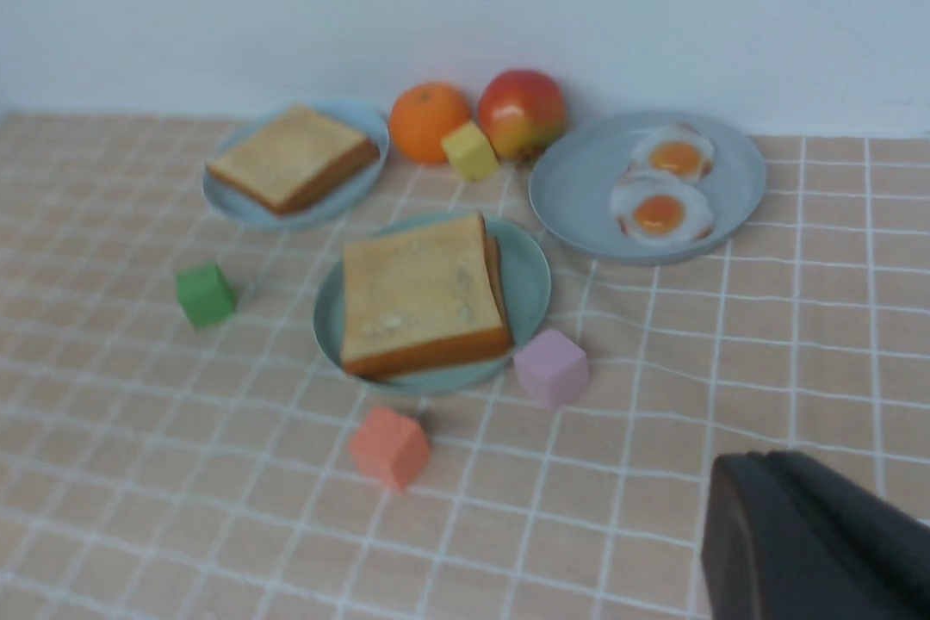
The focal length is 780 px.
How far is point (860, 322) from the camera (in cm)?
52.3
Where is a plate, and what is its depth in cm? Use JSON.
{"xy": [582, 164], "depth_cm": 68.6}
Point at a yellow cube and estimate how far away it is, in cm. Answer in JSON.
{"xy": [467, 147], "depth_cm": 68.6}
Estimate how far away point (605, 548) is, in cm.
45.6
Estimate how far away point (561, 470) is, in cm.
49.6
